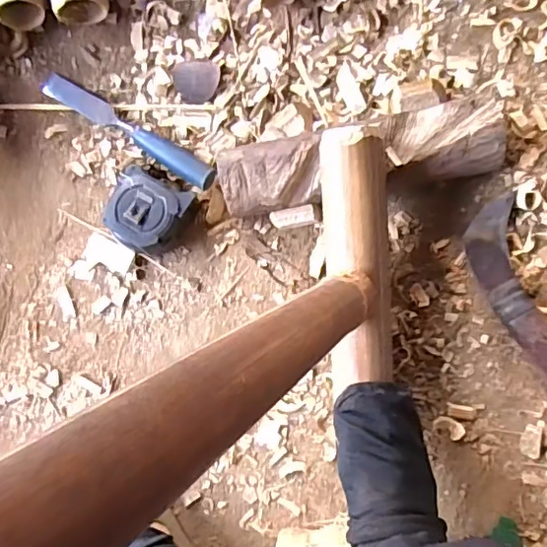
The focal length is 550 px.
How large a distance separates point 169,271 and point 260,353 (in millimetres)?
332

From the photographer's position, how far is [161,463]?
0.193 metres

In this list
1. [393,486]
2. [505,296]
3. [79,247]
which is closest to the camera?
[393,486]

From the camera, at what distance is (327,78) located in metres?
0.593

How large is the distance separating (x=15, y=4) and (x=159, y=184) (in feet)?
0.802

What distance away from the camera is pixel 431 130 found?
0.534 m

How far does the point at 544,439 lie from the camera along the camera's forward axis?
55.7cm

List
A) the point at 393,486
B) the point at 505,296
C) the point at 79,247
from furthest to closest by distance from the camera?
the point at 79,247 > the point at 505,296 > the point at 393,486

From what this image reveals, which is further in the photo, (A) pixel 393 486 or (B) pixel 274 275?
(B) pixel 274 275

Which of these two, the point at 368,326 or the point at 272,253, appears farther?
the point at 272,253

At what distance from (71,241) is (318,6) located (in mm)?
371

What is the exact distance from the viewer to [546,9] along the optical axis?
1.878 ft

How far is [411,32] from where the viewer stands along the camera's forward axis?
0.588 metres

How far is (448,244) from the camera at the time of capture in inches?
22.28

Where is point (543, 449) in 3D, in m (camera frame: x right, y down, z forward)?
(0.269, 0.177, 0.557)

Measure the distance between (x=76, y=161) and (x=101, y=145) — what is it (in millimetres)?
33

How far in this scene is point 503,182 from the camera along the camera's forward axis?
57.1 cm

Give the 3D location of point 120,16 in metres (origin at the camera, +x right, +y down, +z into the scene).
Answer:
(-0.171, -0.287, 0.615)

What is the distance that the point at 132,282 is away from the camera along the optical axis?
1.958 feet

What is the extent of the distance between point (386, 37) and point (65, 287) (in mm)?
440

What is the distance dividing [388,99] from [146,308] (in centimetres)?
33.8

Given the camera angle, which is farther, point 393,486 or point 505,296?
point 505,296

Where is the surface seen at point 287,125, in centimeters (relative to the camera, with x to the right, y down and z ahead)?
(1.4, -15.6, 58.9)
